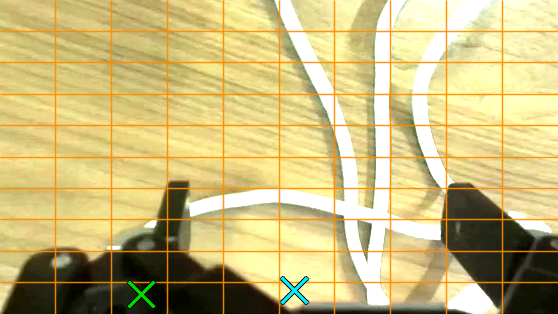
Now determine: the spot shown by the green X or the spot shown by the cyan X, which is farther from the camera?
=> the spot shown by the cyan X
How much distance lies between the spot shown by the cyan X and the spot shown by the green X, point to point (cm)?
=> 16.0 cm
